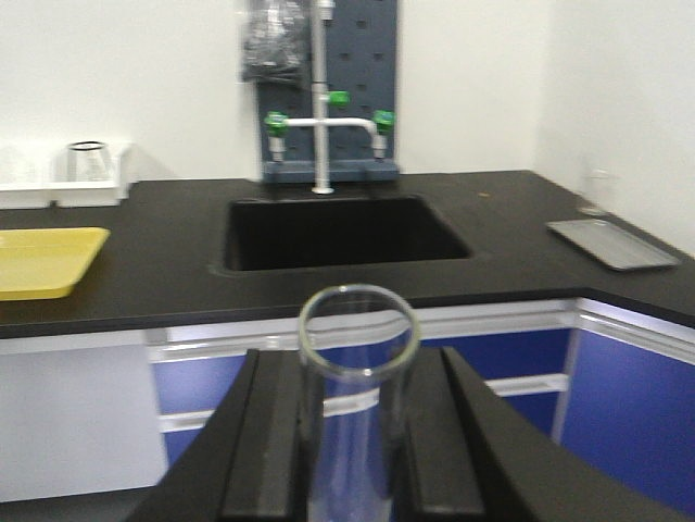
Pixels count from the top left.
<question>how far past the spot at [444, 339] is the spot at [653, 81], depth-wise
In cm, please. A rough figure will do.</question>
<answer>18 centimetres.</answer>
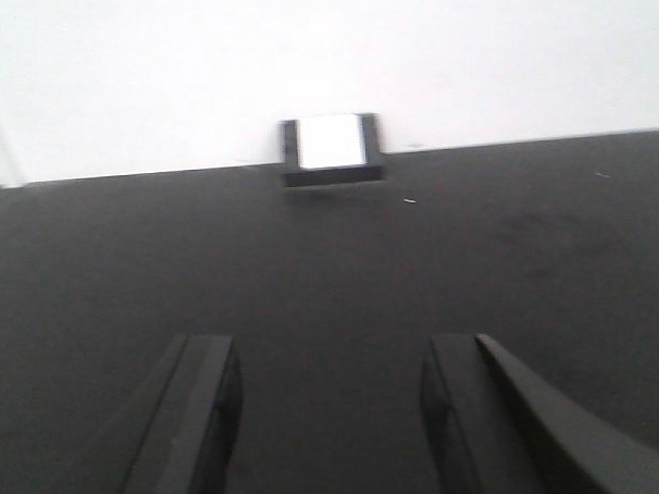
<question>how far past the spot at [16, 472] is the spot at [29, 127], depth-wise
In cm, please. A rough figure will do.</question>
<answer>39 centimetres.</answer>
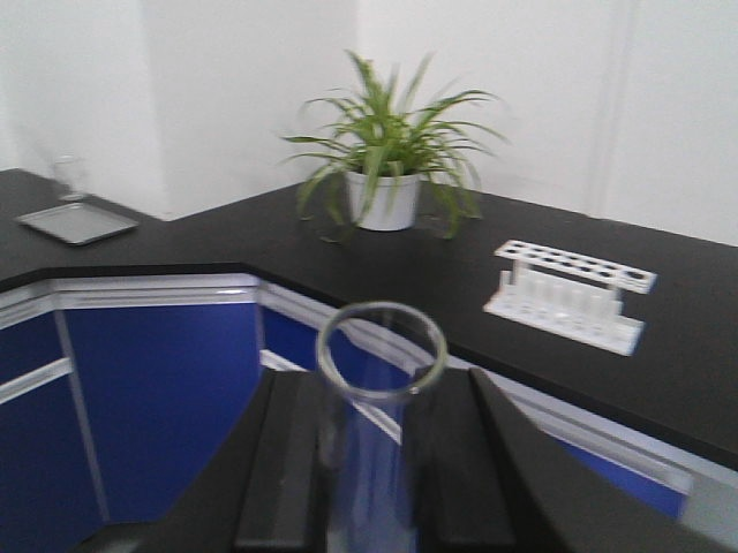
<question>how far past the spot at [300, 419] is the spot at [693, 190], depth-wise
In cm, please. A rough figure will do.</question>
<answer>114 centimetres.</answer>
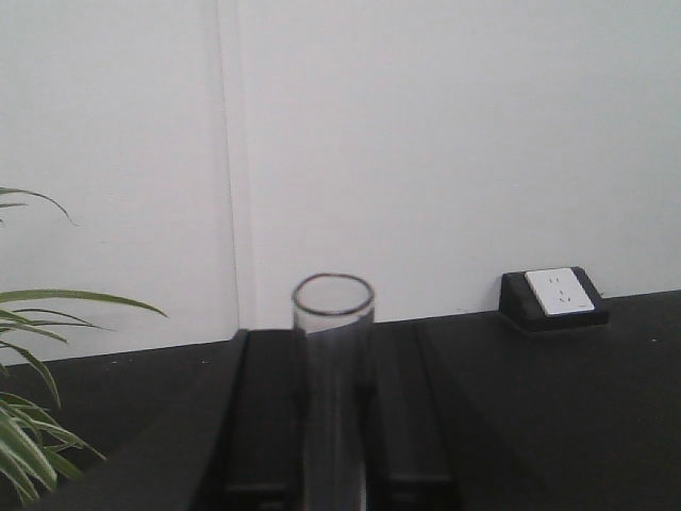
<question>how far past the spot at [87, 490] is the spot at [228, 248], depth-wise
In cm, please. A rough figure will do.</question>
<answer>71 centimetres.</answer>
